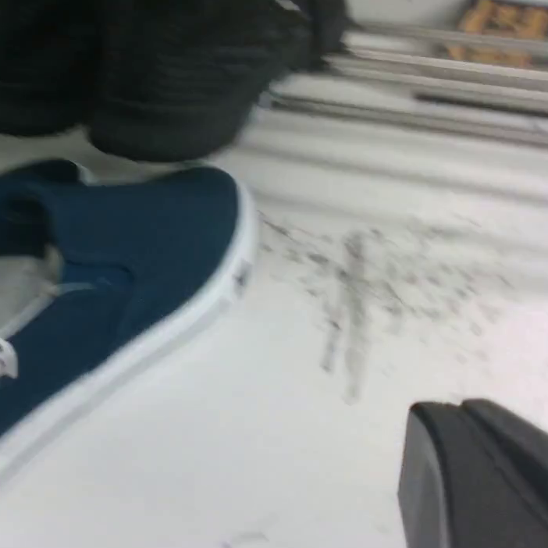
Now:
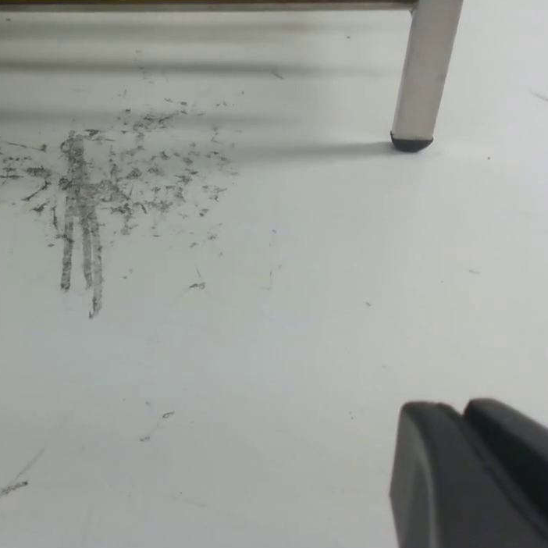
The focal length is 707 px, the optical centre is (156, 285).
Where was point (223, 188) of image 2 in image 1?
[502, 312]
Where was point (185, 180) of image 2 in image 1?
[462, 295]
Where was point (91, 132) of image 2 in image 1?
[376, 232]
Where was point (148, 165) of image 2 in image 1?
[427, 273]
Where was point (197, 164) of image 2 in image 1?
[477, 282]
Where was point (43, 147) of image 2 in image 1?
[328, 238]
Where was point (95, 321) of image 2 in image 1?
[350, 407]
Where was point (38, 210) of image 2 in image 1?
[312, 293]
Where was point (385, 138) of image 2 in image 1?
out of view
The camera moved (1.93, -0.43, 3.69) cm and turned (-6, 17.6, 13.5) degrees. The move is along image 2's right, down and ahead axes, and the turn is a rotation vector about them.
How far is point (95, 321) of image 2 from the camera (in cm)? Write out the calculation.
In image 1: (350, 407)
Lens distortion: small
Corrected for the turn = (350, 407) rotated by (6, -17.6, -13.5) degrees = (142, 307)
Parallax in x = 142 - 95 = 47 px
Pixels from centre = 142 - 156 = -14 px
Depth = (focal length * move right - pixels from centre * move ahead) / parallax = (707 * 1.93 - (-14) * 3.69) / 47 = (1364.51 - (-51.66)) / 47 = 1416.17 / 47 = 30.1 cm
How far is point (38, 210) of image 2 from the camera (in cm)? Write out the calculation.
In image 1: (312, 293)
Lens distortion: small
Corrected for the turn = (312, 293) rotated by (6, -17.6, -13.5) degrees = (83, 209)
Parallax in x = 83 - 38 = 45 px
Pixels from centre = 83 - 156 = -73 px
Depth = (focal length * move right - pixels from centre * move ahead) / parallax = (707 * 1.93 - (-73) * 3.69) / 45 = (1364.51 - (-269.37)) / 45 = 1633.88 / 45 = 36.3 cm
